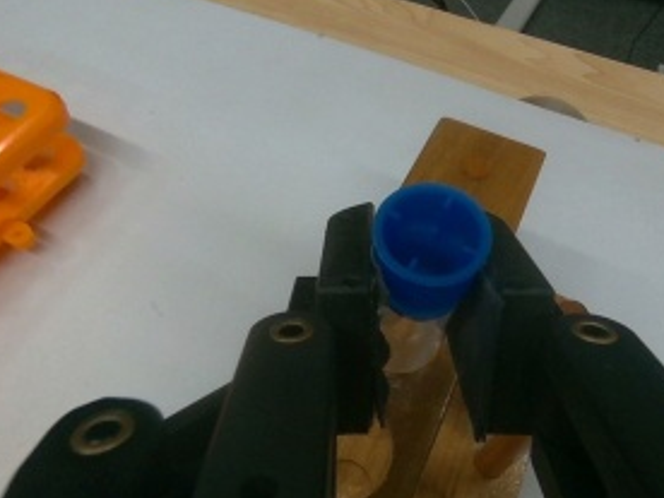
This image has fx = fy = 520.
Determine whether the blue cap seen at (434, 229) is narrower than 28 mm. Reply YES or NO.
YES

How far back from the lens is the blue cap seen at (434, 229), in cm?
8.9

